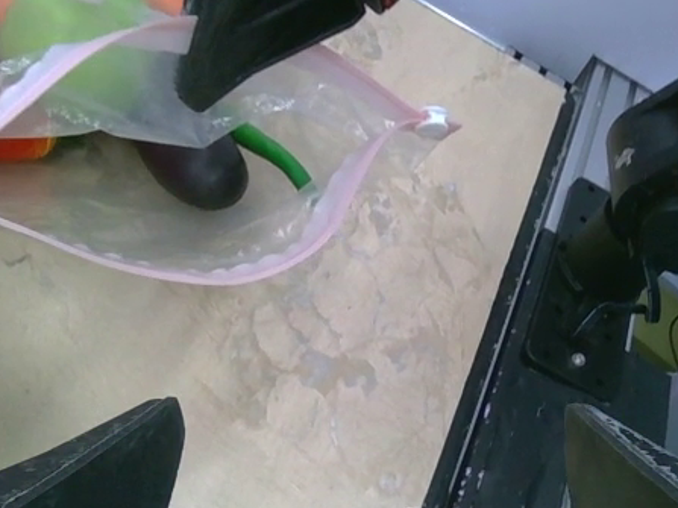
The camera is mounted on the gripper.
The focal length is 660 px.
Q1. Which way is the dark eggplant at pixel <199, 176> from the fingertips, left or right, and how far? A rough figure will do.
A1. Just about 10 centimetres left.

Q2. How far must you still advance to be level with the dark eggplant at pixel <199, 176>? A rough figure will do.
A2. 21 centimetres.

